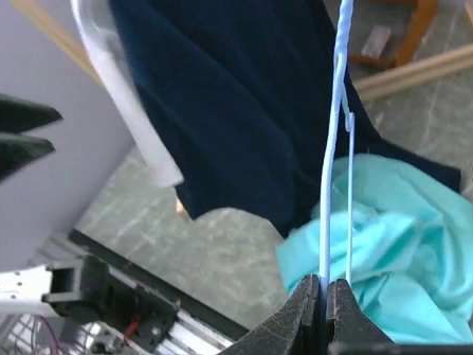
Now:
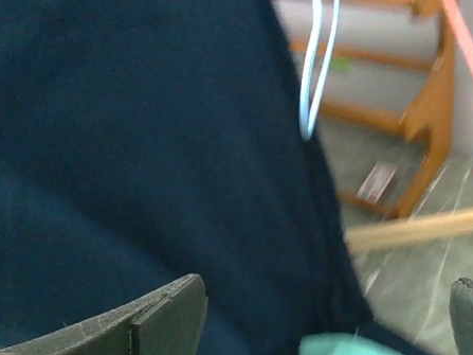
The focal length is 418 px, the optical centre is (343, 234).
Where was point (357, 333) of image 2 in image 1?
[368, 151]
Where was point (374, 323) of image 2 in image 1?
[381, 141]
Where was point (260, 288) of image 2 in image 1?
[293, 115]
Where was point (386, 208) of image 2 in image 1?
[386, 61]
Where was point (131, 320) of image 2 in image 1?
on the gripper
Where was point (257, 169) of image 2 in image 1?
[279, 21]
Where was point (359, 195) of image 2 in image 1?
[362, 55]
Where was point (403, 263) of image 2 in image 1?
[402, 103]
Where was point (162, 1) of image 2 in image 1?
out of view
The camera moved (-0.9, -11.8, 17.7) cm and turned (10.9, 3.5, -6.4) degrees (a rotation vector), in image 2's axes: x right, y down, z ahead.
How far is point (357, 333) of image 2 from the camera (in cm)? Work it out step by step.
Same point in image 1: (368, 151)
Lens distortion: small
With the camera's turn undone = (368, 151) rotated by (-10.9, -3.5, 6.4) degrees = (347, 233)
Parallax in y = 233 − 333 = -100 px
Pixels from centre = 233 − 234 = -1 px
Depth = (focal length × move down − pixels from centre × move ahead) ÷ parallax = (418 × (-11.8) − (-1) × 17.7) ÷ (-100) = (-4932.4 − (-17.7)) ÷ (-100) = -4914.7 ÷ (-100) = 49.1 cm
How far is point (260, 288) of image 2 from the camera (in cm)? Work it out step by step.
Same point in image 1: (293, 115)
Lens distortion: small
With the camera's turn undone = (293, 115) rotated by (-10.9, -3.5, 6.4) degrees = (278, 191)
Parallax in y = 191 − 288 = -97 px
Pixels from centre = 191 − 234 = -43 px
Depth = (focal length × move down − pixels from centre × move ahead) ÷ parallax = (418 × (-11.8) − (-43) × 17.7) ÷ (-97) = (-4932.4 − (-761.1)) ÷ (-97) = -4171.3 ÷ (-97) = 43.0 cm
